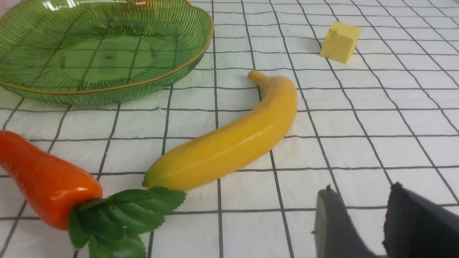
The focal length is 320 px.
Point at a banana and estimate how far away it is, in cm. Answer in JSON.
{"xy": [216, 154], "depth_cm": 24.7}
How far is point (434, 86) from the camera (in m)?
0.38
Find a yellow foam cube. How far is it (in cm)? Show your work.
Position in the image: (341, 37)
Endpoints: (325, 36), (355, 47)
Size in the image = √((355 − 325)² + (47 − 36)²) = 32 px
Actual size ≈ 3.9 cm
Depth = focal length × actual size ÷ size in the image = 320 × 3.9 ÷ 32 = 39.0 cm
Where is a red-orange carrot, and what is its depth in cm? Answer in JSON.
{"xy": [58, 186], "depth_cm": 21.0}
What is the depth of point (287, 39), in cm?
45.6
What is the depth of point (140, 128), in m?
0.31
